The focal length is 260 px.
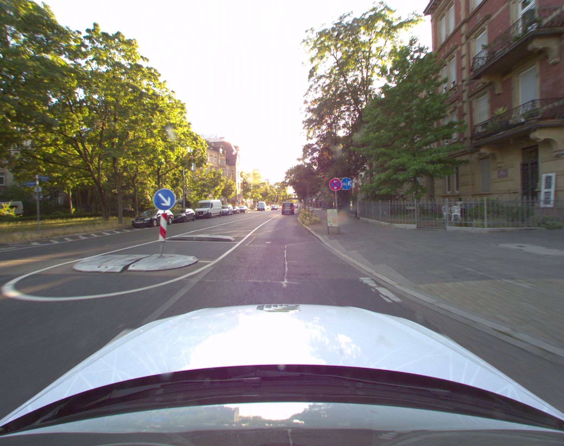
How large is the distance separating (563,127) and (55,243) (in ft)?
76.3

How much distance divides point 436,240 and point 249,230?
34.2 feet

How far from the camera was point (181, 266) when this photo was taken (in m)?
6.72

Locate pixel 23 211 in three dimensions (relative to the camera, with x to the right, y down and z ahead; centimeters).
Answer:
(-3413, -159, 3366)

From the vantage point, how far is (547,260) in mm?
6354

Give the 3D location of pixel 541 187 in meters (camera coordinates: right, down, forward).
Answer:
(11.22, -1.53, 11.68)

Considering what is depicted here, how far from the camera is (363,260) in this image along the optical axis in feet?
25.8

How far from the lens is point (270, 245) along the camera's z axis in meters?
10.9

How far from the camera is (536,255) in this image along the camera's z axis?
6.83 metres

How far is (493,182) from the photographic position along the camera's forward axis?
575 inches

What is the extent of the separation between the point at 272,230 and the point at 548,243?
12.2 meters

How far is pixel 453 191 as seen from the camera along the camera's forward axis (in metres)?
18.3

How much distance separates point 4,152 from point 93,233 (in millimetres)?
10711

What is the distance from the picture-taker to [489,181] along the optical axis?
598 inches

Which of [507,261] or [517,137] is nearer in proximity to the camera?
[507,261]

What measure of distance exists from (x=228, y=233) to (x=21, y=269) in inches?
347

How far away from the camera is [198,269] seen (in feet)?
22.1

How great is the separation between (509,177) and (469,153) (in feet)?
10.9

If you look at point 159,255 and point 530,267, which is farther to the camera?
point 159,255

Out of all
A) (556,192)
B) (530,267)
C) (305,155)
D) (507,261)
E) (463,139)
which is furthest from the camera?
(305,155)

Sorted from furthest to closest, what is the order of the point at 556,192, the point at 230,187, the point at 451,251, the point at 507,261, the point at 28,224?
1. the point at 230,187
2. the point at 28,224
3. the point at 556,192
4. the point at 451,251
5. the point at 507,261

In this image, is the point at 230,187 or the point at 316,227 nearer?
the point at 316,227

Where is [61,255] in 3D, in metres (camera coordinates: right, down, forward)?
(-7.61, 1.10, 8.97)
